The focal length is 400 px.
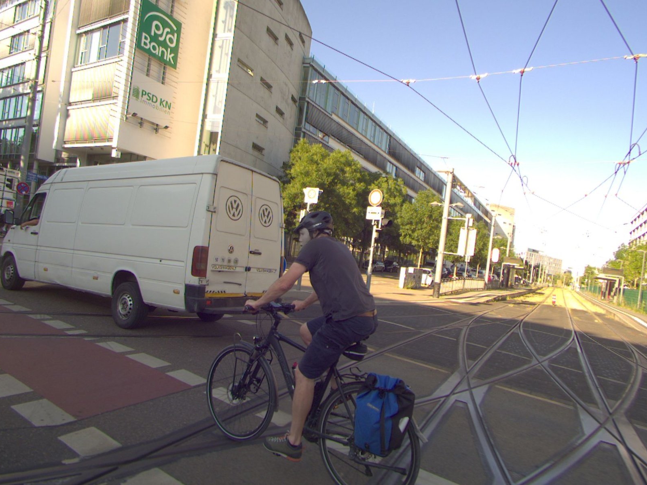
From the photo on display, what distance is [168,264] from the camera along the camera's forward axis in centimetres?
550

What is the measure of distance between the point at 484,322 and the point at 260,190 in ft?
34.0

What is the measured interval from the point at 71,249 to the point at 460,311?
549 inches

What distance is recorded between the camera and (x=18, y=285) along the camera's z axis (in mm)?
7744

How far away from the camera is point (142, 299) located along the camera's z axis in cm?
570

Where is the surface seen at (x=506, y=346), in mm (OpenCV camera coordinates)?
(4196, 2300, 9124)

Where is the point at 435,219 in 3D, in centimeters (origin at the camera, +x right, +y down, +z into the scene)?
(855, -166, 3056)

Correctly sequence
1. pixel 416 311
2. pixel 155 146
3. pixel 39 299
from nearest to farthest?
pixel 39 299 < pixel 416 311 < pixel 155 146

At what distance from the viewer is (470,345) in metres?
8.57

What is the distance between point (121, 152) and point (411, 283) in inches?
1001

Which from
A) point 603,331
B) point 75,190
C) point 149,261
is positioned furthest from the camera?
point 603,331

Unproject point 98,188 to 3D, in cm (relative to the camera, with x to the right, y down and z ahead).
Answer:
(-380, -88, 674)

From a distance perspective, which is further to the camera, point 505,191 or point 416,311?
point 505,191

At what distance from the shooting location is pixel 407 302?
17.0 metres

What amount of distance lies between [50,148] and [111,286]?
134 ft

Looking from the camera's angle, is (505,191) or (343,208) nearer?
(505,191)

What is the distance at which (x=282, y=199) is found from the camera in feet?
20.7

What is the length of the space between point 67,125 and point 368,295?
3985 cm

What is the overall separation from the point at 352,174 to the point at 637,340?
2437 centimetres

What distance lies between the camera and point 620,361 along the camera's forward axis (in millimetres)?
9114

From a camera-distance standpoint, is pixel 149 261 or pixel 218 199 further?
pixel 149 261

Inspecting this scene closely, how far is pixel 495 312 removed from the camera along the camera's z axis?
1811 centimetres

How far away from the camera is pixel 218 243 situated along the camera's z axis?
5142 millimetres
